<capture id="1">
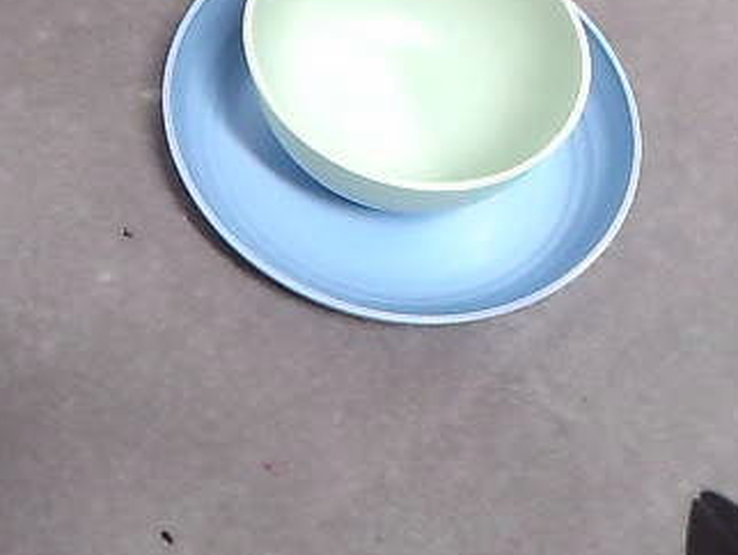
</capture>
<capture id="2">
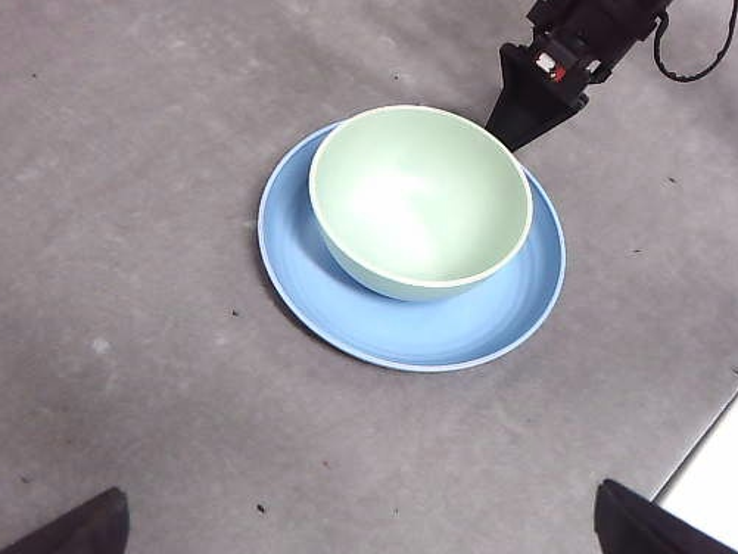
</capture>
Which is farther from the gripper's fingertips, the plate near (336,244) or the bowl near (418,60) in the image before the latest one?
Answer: the bowl
